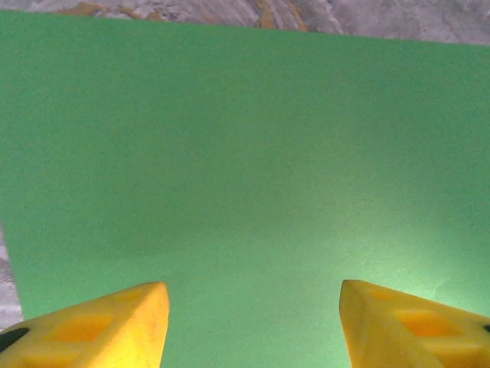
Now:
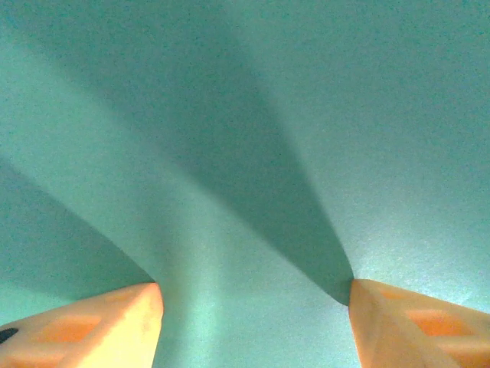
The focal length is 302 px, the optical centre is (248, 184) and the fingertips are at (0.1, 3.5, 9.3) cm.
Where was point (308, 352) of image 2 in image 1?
[304, 346]
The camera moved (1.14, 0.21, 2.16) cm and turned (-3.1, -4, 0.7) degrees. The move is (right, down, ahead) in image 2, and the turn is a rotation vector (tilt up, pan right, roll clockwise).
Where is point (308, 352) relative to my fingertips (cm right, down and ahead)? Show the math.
Match in image 1: (304, 346)
Lens distortion: small
Without the rotation = (304, 346) rotated by (3.1, 4, -0.7) degrees = (326, 327)
Parallax in y = 327 - 352 = -25 px
Pixels from centre = 327 - 184 = 143 px
Depth = (focal length · move down - pixels from centre · move ahead) / parallax = (302 · 0.21 - 143 · 2.16) / (-25) = (63.42 - 308.88) / (-25) = -245.46 / (-25) = 9.8 cm
Right of the camera = (x - centre x) · depth / focal length = (308 - 248) · 9.8 / 302 = 1.9 cm
Down from the camera = (y - centre y) · depth / focal length = (352 - 184) · 9.8 / 302 = 5.5 cm
Offset = (right, down, depth) - fingertips = (1.9, 5.5, 9.8) - (0.1, 3.5, 9.3) = (1.8, 2.0, 0.5) cm
Between the fingers? no
